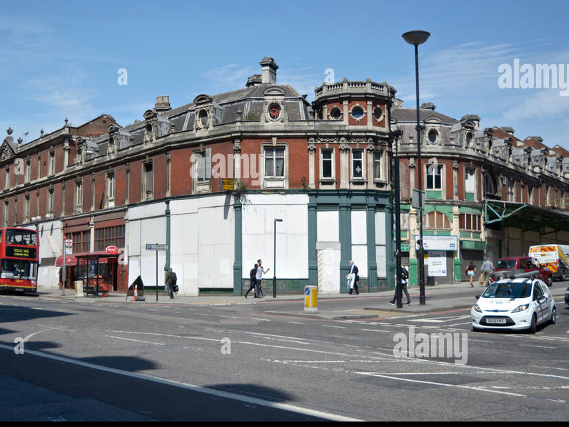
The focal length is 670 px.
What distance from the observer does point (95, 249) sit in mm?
52654

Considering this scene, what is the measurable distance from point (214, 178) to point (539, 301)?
26.1 m

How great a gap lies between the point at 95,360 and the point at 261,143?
30988mm

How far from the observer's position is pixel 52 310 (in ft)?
85.8

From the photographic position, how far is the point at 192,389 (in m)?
9.25

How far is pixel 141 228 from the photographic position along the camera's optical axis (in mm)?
47479

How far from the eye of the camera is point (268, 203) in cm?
4188

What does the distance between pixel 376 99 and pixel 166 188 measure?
601 inches

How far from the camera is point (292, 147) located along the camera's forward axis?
42.6 m

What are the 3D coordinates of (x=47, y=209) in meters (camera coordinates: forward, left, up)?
(60.25, 21.83, 0.37)

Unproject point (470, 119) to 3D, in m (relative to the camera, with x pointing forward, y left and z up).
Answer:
(56.88, -15.31, 7.80)

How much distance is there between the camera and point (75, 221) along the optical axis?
55.2m

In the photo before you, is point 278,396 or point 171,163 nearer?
point 278,396

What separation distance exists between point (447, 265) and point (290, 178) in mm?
16457

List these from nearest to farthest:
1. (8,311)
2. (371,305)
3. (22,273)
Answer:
(8,311) → (371,305) → (22,273)

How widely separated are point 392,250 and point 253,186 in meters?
10.1

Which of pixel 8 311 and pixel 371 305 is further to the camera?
pixel 371 305

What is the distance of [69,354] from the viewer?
13019mm

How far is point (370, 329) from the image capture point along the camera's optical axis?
66.2 feet

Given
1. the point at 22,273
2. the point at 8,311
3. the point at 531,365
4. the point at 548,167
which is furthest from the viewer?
the point at 548,167

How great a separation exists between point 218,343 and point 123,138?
3912cm

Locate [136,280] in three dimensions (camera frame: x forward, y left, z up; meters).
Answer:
(37.11, 8.28, -3.76)

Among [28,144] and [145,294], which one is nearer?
[145,294]
